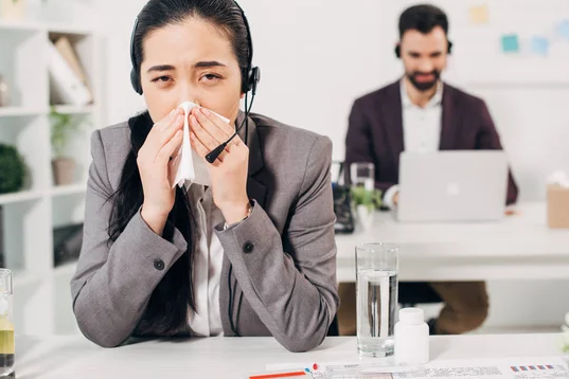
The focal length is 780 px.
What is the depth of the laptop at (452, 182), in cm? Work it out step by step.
Opposite edges: (398, 186), (507, 186)
Real span ≈ 37.4 cm
Span in the image = 507 - 398 = 109 px
Depth = focal length · real span / span in the image = 780 · 37.4 / 109 = 267.6 cm
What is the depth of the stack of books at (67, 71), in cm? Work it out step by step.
Opposite edges: (65, 36), (70, 105)
Real span ≈ 30.9 cm
Span in the image = √((70 - 65)² + (105 - 36)²) = 69 px
Depth = focal length · real span / span in the image = 780 · 30.9 / 69 = 349.3 cm
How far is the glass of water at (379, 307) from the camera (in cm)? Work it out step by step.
Opposite edges: (376, 243), (376, 357)
Real span ≈ 17.9 cm
Span in the image = 357 - 243 = 114 px
Depth = focal length · real span / span in the image = 780 · 17.9 / 114 = 122.5 cm
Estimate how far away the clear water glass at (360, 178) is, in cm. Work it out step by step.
Opposite edges: (367, 162), (367, 190)
Real span ≈ 10.0 cm
Span in the image = 190 - 162 = 28 px
Depth = focal length · real span / span in the image = 780 · 10.0 / 28 = 278.6 cm
